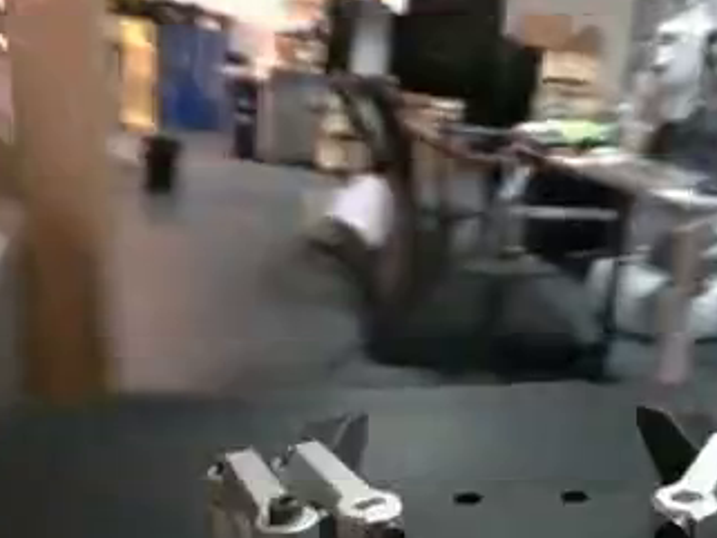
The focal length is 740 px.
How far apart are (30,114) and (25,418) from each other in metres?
0.73

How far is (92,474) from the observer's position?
1.531 feet

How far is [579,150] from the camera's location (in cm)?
231.3

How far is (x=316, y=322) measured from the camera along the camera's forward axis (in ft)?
10.06

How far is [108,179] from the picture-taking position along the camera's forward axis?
3.317ft

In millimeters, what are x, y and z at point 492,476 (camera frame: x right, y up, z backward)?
(87, -134, -470)

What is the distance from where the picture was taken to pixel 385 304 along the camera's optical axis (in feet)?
5.82

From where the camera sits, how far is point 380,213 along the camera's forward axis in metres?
3.87

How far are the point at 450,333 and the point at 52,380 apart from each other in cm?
83.5

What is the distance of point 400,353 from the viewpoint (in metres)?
1.74

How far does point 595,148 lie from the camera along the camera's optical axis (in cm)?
236.2

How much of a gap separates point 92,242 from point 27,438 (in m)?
0.59

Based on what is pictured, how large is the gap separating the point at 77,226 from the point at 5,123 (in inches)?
9.52

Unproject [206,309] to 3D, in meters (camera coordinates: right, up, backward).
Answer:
(-0.593, -0.160, -3.104)

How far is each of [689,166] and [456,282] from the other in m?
0.87

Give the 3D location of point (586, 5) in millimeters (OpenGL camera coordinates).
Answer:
(1753, 2028, -5412)

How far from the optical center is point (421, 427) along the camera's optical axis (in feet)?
1.73
